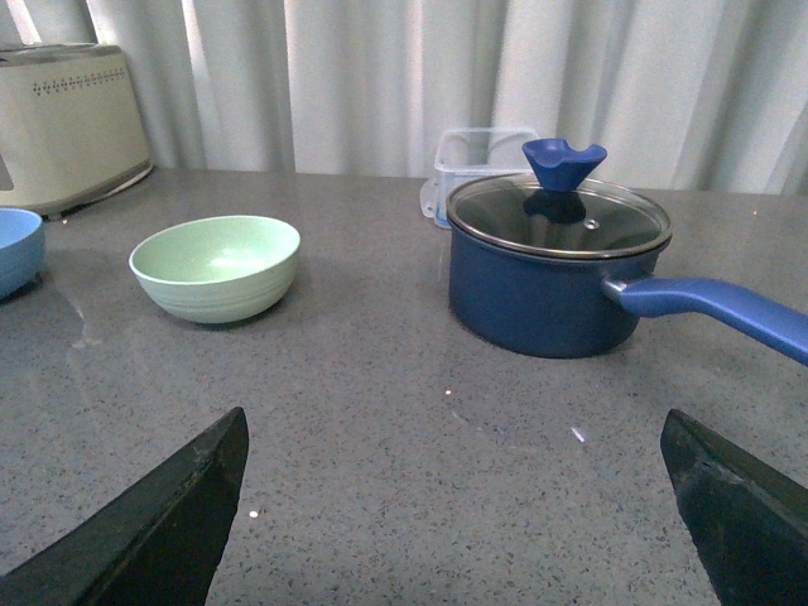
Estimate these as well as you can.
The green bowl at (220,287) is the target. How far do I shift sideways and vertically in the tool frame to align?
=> left: 144 millimetres, down: 100 millimetres
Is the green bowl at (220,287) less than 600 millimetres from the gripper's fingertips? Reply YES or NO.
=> YES
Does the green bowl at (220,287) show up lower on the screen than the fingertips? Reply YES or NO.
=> NO
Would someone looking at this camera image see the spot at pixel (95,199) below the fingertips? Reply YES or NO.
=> NO
